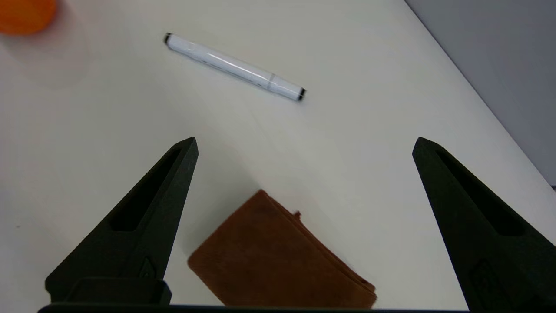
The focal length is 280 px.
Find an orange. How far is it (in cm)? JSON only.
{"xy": [23, 15], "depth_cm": 26.4}
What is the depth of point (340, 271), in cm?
26.2
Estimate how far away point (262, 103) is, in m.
0.306
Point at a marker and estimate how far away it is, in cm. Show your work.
Position in the image: (234, 67)
Edge pixels: (164, 38), (303, 96)
Span in the image = √((303 - 164)² + (96 - 38)²) = 151 px
Physical span ≈ 16.4 cm
Depth = focal length · physical span / span in the image = 280 · 16.4 / 151 = 30.4 cm
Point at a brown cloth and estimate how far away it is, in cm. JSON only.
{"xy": [278, 264], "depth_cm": 25.2}
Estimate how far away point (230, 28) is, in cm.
31.6
